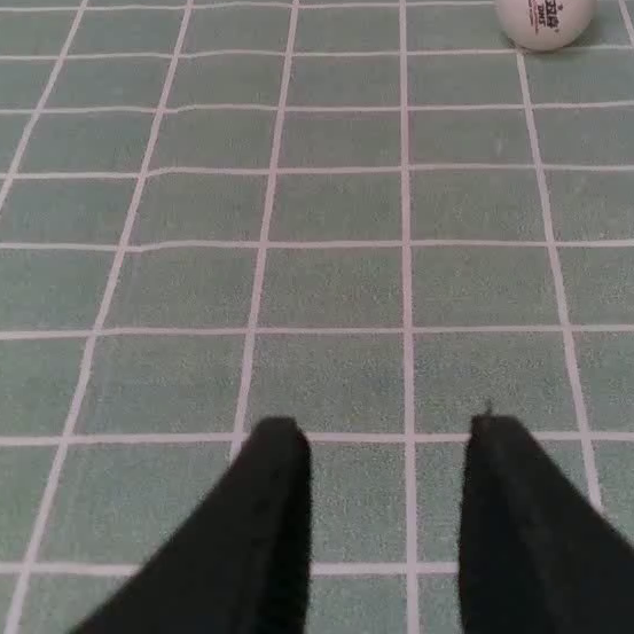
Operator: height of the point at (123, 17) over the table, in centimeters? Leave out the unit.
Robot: 0.0
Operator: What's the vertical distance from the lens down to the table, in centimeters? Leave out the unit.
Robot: 23.6
